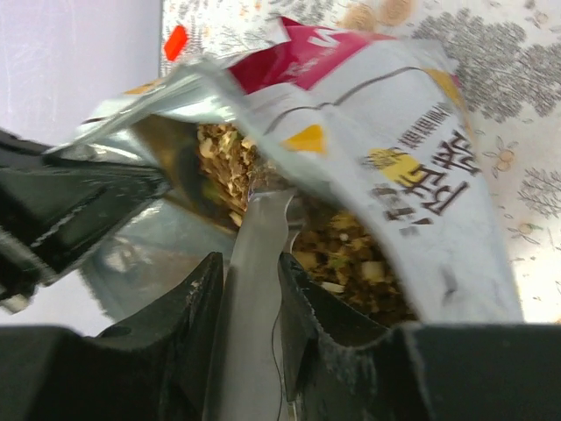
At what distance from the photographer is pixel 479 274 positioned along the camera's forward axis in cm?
15.9

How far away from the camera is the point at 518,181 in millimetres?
307

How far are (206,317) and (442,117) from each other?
16.8 centimetres

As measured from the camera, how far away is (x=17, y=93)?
559mm

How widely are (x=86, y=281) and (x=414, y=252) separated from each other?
0.560 feet

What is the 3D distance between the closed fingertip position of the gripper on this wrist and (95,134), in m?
0.099

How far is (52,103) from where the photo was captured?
0.599 meters

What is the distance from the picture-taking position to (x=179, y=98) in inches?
5.99

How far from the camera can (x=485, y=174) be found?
0.322 metres

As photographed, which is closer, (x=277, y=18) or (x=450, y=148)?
(x=450, y=148)

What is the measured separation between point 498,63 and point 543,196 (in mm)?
109

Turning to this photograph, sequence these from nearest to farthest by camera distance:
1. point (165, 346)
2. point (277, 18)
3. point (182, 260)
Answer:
1. point (165, 346)
2. point (182, 260)
3. point (277, 18)

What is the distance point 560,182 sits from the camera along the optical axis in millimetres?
290

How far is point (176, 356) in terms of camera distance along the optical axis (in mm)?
65

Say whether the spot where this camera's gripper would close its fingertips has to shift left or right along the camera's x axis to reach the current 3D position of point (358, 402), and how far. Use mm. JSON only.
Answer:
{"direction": "right", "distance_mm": 22}

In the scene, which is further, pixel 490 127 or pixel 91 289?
pixel 490 127

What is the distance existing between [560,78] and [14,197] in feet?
1.172

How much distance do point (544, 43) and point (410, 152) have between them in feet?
0.618

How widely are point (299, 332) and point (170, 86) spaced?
0.111 meters

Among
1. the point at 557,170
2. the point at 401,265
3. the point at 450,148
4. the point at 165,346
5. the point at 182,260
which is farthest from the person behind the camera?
the point at 557,170

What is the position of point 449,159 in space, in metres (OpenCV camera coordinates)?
(0.081, -0.025, 0.188)

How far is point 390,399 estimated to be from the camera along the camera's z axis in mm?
38

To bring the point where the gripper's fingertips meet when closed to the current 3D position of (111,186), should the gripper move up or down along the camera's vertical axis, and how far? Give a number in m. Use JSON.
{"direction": "up", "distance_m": 0.033}

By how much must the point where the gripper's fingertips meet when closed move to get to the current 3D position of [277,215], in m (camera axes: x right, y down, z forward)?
(0.011, -0.018, 0.015)

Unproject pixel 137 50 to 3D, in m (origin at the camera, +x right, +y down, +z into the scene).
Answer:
(-0.266, -0.296, 0.683)

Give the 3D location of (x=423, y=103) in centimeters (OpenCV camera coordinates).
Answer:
(7.7, -5.8, 21.0)

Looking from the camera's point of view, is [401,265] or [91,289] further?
[91,289]
